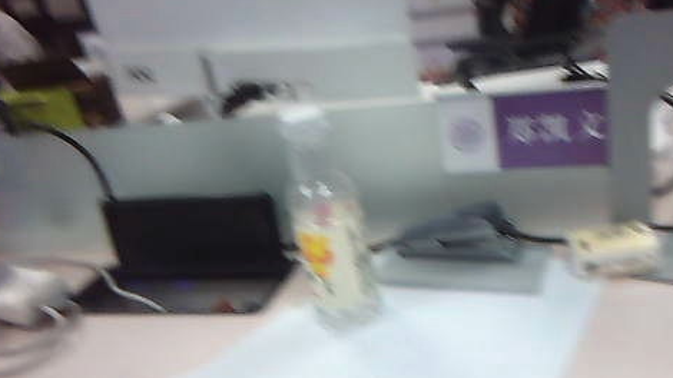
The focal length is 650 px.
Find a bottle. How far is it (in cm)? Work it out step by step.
Location: (325, 212)
Edges: (302, 104), (349, 324)
Size in the image = √((349 − 302)² + (324 − 104)²) = 225 px
True size ≈ 20.8 cm
Distance = focal length × true size / size in the image = 650 × 20.8 / 225 = 60.1 cm
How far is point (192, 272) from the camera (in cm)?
78.0
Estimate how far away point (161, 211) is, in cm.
76.8
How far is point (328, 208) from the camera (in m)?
0.580
